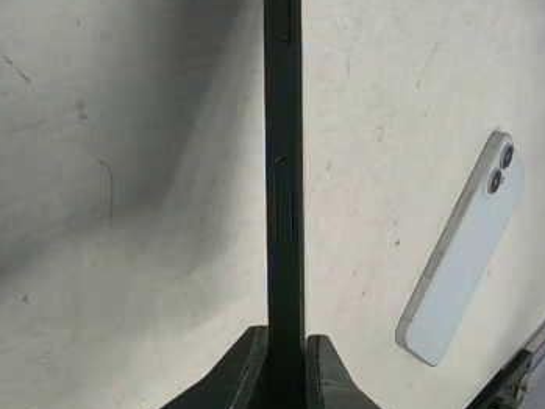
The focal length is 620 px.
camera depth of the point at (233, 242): 22.7 cm
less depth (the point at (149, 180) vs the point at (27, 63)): the point at (27, 63)
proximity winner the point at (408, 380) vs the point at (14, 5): the point at (14, 5)
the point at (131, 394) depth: 20.8 cm
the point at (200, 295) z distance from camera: 22.1 cm
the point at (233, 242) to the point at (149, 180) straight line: 4.7 cm
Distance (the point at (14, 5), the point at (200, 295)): 11.1 cm
